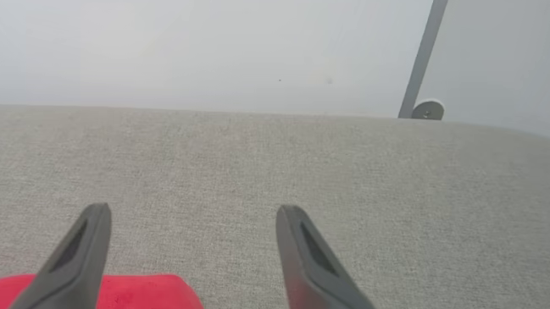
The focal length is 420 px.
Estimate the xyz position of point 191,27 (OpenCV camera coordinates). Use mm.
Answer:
(-110, -168, 549)

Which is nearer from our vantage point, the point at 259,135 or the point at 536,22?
the point at 259,135

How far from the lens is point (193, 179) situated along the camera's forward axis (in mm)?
316

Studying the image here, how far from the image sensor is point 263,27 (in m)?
0.555

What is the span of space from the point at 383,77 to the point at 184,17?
0.276m

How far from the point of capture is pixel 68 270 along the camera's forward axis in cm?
7.6

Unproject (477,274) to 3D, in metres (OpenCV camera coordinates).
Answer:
(0.118, 0.072, 0.271)

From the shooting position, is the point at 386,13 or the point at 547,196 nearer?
the point at 547,196

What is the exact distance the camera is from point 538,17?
0.598 meters

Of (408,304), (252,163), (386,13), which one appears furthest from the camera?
(386,13)

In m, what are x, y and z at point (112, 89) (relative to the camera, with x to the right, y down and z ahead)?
(-0.238, -0.098, 0.590)

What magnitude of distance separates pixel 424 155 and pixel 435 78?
29.6cm

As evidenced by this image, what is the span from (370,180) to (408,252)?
0.073 metres

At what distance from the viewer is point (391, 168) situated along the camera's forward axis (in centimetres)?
35.2

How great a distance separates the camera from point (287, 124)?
411 millimetres

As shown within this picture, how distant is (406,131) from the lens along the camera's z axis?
0.409 meters

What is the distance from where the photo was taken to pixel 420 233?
294 millimetres

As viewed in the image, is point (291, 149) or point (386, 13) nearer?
point (291, 149)

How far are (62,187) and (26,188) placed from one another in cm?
2.9

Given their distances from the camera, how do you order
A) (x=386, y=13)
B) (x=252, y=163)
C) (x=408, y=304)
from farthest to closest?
1. (x=386, y=13)
2. (x=252, y=163)
3. (x=408, y=304)

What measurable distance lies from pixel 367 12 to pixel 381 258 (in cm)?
37.3

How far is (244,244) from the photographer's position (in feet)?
0.877

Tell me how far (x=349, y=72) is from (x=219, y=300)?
0.430 meters
